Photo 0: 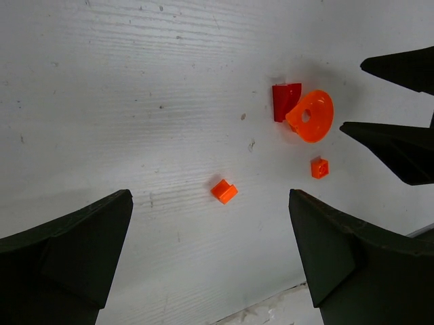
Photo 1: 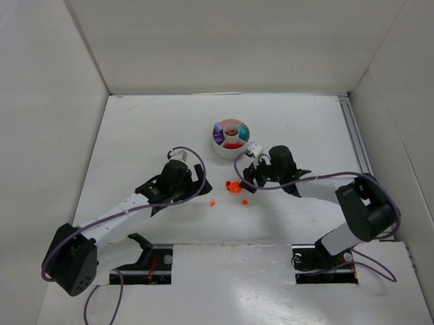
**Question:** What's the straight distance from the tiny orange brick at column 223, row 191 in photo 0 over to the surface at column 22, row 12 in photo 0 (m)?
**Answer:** 0.167 m

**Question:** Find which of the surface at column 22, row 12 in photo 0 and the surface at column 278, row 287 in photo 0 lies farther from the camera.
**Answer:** The surface at column 278, row 287 in photo 0

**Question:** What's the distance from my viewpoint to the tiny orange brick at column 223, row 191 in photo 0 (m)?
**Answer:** 0.217 m

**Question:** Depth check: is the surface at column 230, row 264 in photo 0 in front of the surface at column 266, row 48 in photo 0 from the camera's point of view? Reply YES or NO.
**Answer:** NO

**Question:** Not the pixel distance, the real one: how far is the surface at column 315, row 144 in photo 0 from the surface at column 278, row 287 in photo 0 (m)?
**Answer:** 0.170 m

